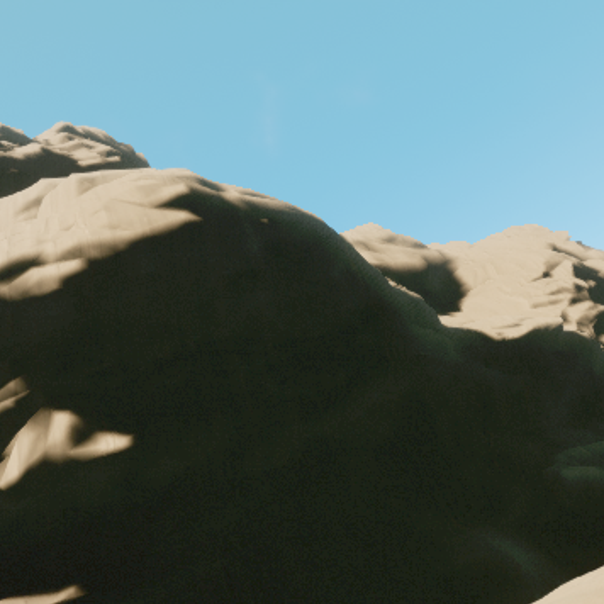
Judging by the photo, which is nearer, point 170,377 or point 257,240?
point 170,377

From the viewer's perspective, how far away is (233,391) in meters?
28.2

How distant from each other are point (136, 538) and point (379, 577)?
11464 mm

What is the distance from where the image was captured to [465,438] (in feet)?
117

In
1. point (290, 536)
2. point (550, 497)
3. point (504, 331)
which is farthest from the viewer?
point (504, 331)

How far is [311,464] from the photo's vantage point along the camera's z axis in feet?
94.6

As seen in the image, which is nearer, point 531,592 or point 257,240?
point 531,592

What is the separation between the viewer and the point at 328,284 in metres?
37.1

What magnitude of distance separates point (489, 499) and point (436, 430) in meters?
5.28

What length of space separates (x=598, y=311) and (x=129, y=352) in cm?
5103

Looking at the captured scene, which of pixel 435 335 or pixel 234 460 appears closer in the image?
pixel 234 460

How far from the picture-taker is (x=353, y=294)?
1513 inches

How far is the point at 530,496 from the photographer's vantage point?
115ft

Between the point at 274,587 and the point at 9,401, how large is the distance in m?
14.4

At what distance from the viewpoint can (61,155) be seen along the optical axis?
55.7 metres

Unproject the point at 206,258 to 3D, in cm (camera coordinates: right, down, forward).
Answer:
(-558, -238, 3173)

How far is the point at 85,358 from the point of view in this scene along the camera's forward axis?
1001 inches

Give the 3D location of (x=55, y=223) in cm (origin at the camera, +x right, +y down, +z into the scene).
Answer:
(-1371, -425, 3037)

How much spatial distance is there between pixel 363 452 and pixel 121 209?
19.8 meters

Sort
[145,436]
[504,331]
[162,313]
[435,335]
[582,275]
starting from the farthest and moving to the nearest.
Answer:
[582,275] > [504,331] > [435,335] > [162,313] > [145,436]

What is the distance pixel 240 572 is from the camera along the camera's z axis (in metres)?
23.4

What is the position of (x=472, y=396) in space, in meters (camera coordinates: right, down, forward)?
(12.62, 7.11, 39.99)

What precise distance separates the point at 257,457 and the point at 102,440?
8.11m
